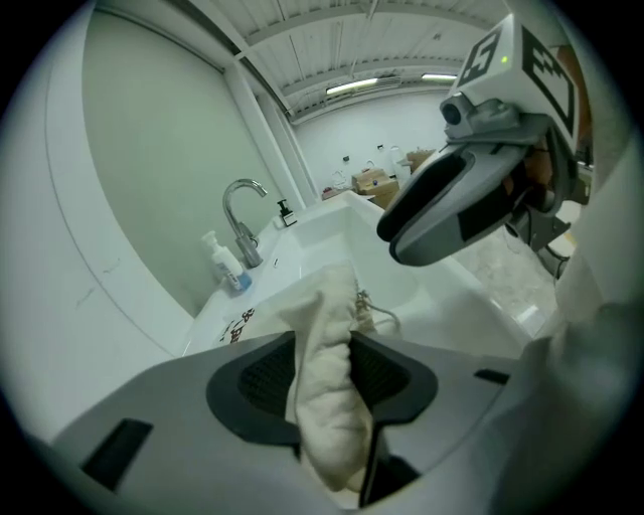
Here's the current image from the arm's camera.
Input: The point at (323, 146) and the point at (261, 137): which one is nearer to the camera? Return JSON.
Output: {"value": "point at (261, 137)"}
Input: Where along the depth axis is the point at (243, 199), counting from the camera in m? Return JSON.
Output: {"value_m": 0.88}
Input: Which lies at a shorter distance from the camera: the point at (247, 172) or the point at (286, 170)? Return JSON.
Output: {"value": "point at (247, 172)"}
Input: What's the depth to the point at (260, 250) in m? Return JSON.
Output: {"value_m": 0.58}
